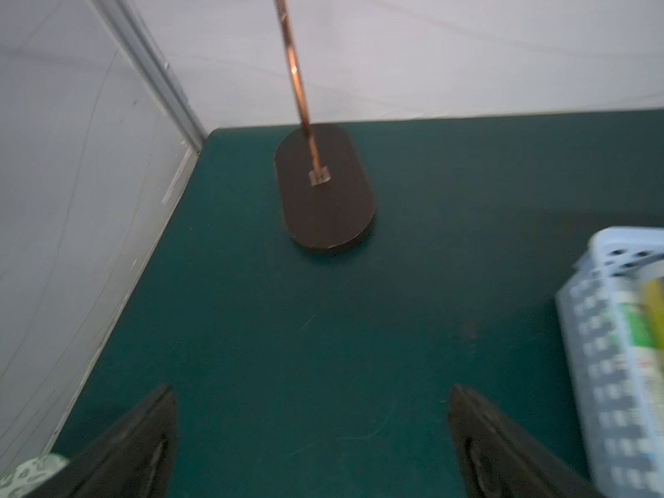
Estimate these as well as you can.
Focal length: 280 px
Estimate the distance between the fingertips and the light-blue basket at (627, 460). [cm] 20.5 centimeters
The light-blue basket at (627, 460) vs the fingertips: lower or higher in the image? lower
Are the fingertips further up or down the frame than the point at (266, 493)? up
